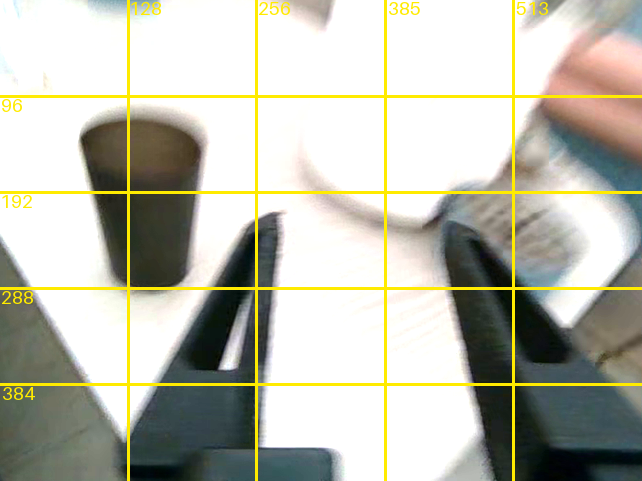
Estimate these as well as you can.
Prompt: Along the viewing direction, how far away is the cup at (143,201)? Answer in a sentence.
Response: I'd estimate 30.9cm.

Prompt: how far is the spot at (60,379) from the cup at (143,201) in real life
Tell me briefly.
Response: About 84.4cm.

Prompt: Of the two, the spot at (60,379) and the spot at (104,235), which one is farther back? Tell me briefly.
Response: The spot at (60,379), by depth.

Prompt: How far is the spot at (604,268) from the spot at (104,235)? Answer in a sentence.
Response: It comes to 47.2cm.

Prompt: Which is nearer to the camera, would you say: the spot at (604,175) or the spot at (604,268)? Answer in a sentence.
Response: Pretty sure it's the spot at (604,268).

